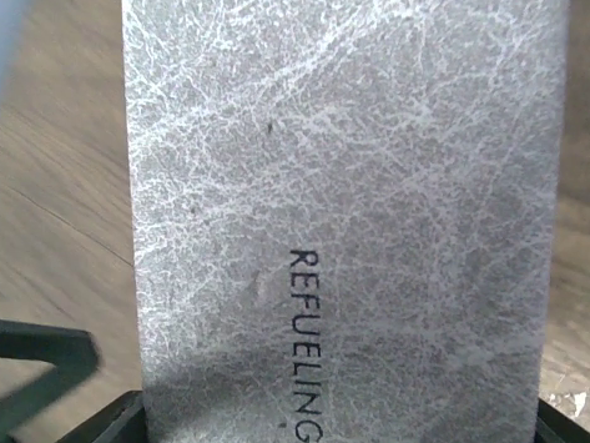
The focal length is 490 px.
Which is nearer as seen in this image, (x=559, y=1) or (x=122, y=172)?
(x=559, y=1)

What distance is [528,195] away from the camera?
0.214 ft

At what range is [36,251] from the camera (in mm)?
394

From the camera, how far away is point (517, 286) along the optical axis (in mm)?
67

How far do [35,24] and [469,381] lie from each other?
46.6 cm

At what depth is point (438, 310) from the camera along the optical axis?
0.227 ft

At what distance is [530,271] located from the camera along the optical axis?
0.066m

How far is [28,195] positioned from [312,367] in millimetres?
401

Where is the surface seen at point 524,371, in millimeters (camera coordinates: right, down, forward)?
(33, 22, 68)

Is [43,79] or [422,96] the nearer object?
[422,96]

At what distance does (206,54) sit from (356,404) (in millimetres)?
57

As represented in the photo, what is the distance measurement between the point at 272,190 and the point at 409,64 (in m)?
0.026

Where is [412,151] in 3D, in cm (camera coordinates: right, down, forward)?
(1.6, -1.0, 6.8)

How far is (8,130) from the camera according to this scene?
429 millimetres

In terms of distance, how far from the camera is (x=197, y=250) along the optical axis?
7.6 centimetres

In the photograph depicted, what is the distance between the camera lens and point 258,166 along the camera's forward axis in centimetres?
7.2

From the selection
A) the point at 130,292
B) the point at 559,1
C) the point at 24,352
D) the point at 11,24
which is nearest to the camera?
the point at 559,1

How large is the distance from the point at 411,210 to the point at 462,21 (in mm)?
26

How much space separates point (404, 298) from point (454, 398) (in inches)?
0.66

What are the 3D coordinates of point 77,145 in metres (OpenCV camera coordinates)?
(-0.164, -0.057, 0.378)

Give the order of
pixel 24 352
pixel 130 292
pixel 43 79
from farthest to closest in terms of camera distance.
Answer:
pixel 43 79 → pixel 130 292 → pixel 24 352

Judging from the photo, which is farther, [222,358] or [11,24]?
[11,24]

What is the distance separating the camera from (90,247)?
1.183 feet
